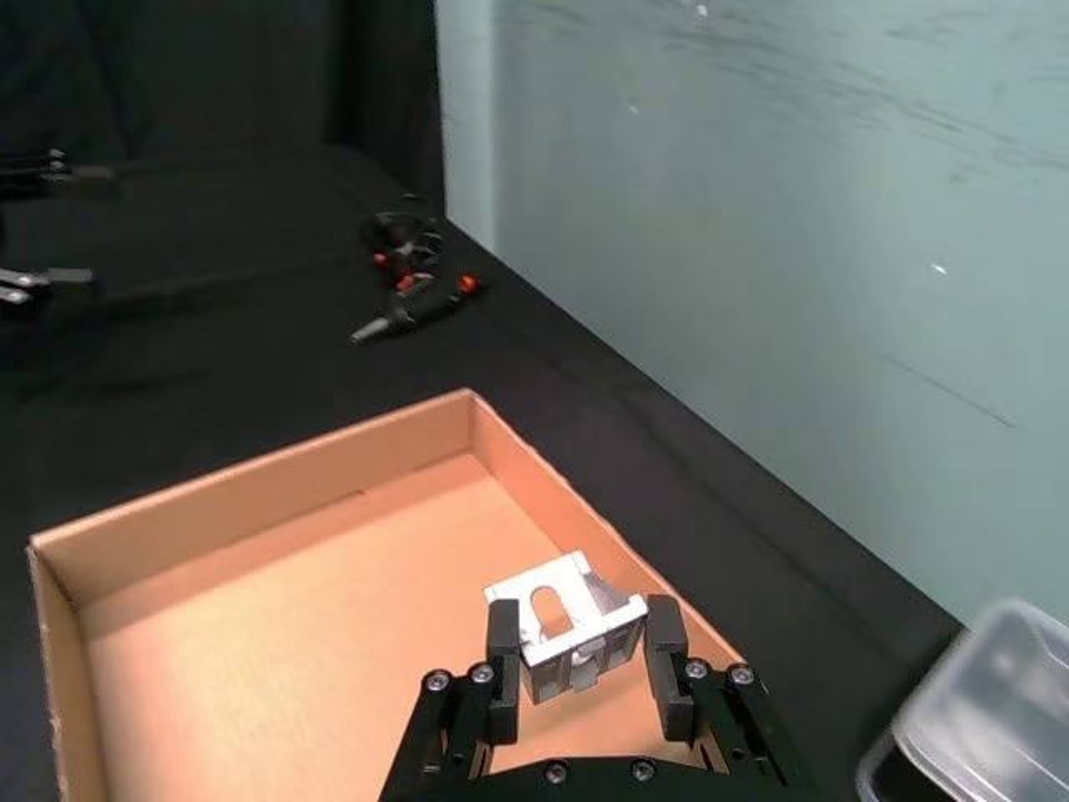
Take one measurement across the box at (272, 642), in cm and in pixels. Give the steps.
True size ≈ 20.5 cm
Endpoints: (53, 718), (610, 526)
Size in the image = √((610 − 53)² + (718 − 526)²) = 589 px
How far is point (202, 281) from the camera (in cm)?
50.9
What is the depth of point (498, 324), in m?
0.487
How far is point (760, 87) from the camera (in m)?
0.616
